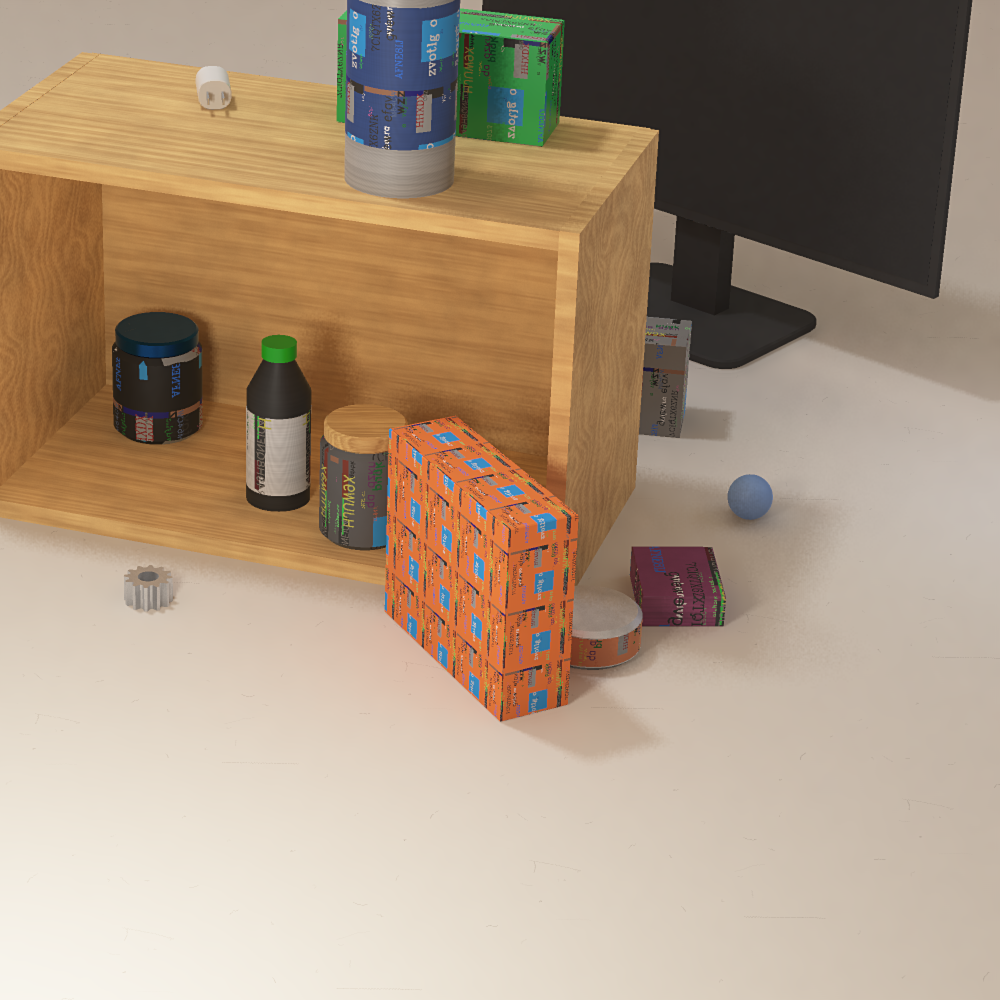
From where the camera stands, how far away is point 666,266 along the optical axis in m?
3.113

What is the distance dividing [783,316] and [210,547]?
2.479ft

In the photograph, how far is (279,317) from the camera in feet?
8.848

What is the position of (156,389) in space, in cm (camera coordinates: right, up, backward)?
(-30.4, 9.8, -263.8)

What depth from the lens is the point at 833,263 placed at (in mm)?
2872

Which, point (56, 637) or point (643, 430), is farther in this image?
point (643, 430)

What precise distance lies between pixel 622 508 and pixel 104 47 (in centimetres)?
137.0

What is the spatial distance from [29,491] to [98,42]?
4.241 feet

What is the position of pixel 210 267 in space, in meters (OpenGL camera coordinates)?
(-0.262, 0.210, -2.695)

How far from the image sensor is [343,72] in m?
2.482

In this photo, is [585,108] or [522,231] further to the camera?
[585,108]

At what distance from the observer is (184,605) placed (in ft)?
8.000

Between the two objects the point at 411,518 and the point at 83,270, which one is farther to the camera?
the point at 83,270

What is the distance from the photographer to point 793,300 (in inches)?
120.87

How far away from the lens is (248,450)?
255.1cm

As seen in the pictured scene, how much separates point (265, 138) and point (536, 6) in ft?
2.048

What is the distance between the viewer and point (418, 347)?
2669 millimetres
